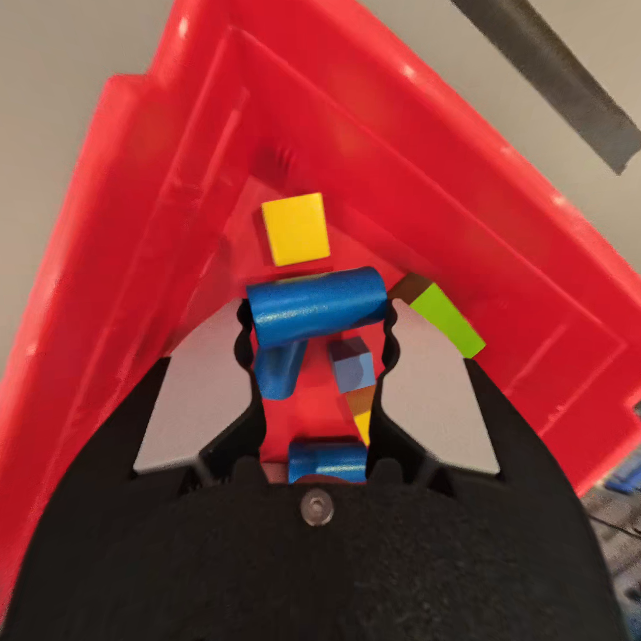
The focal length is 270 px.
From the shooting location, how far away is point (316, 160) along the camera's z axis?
0.123 m

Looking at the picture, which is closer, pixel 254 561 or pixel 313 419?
pixel 254 561

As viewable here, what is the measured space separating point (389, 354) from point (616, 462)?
11.9cm

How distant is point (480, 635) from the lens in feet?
0.120

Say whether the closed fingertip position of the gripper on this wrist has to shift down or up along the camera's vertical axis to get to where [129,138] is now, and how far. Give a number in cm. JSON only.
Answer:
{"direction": "up", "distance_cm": 2.9}

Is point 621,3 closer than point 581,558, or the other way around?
point 581,558

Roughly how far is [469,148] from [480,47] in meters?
0.137

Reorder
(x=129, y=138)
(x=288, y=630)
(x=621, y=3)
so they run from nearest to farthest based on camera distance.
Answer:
(x=288, y=630) → (x=129, y=138) → (x=621, y=3)

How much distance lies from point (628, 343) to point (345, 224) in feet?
0.484

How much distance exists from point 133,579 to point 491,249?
14.2cm

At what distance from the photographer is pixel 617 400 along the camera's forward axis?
0.124m

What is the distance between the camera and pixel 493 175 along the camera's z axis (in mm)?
72

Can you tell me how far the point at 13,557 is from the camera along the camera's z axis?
0.360 feet

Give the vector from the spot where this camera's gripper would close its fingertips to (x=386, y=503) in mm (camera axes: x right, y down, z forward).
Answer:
(13, 44, -94)

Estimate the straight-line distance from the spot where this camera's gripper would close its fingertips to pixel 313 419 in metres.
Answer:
0.112

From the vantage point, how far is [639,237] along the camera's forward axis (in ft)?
0.659

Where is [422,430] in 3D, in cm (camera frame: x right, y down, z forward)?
(2.5, 2.7, 6.7)

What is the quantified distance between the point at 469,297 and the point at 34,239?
0.872 ft

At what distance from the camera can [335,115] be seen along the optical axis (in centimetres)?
8.4

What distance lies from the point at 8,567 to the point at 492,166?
8.91 inches

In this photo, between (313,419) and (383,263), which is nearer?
(383,263)

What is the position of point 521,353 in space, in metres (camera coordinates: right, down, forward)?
(0.122, 0.020, 0.164)

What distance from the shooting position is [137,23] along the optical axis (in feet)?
0.398

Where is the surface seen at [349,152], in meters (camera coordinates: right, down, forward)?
(0.011, -0.063, 0.101)

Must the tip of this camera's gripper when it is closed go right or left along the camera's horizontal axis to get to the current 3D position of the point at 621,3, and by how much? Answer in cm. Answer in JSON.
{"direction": "right", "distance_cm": 16.4}

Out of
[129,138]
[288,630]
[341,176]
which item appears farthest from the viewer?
[341,176]

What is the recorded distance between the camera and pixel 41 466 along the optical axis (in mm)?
96
